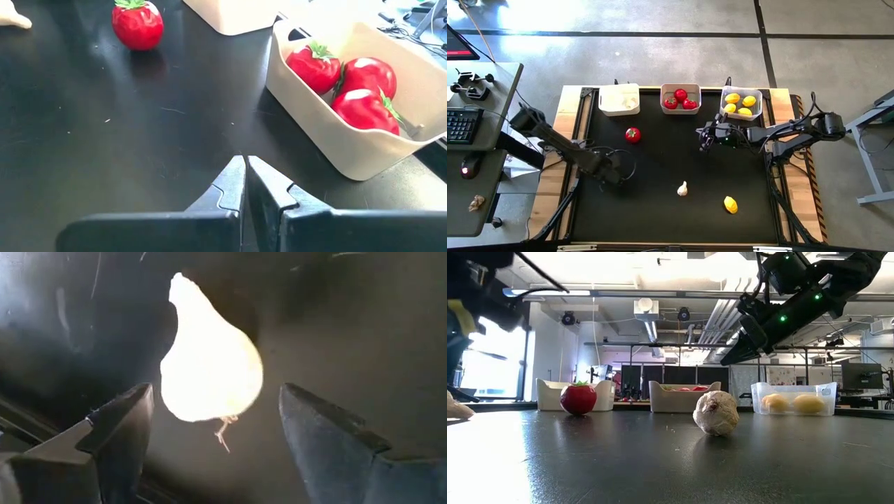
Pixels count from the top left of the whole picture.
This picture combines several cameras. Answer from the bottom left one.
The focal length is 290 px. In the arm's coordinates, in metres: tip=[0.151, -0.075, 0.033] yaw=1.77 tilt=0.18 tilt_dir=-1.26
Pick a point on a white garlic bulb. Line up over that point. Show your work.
White garlic bulb: at (209, 359)
Going straight down, the gripper lands at: (220, 395)
Offset right in the image ~ -0.005 m
Offset up in the image ~ 0.011 m
Image right, in the arm's axes = (cos(yaw), sin(yaw)) = (cos(1.77), sin(1.77)) = (-0.198, 0.980)
Image up, in the arm's axes = (-sin(yaw), cos(yaw)) = (-0.980, -0.198)
Move = offset right * image right + offset up * image up = -0.005 * (-0.198, 0.980) + 0.011 * (-0.980, -0.198) = (-0.010, -0.007) m
Target = tip + move = (0.151, -0.075) + (-0.010, -0.007) = (0.141, -0.082) m
Distance to move = sqrt((-0.010)**2 + (-0.007)**2) = 0.012 m
Lined up already (within 0.02 m)? 0.012 < 0.02, so yes
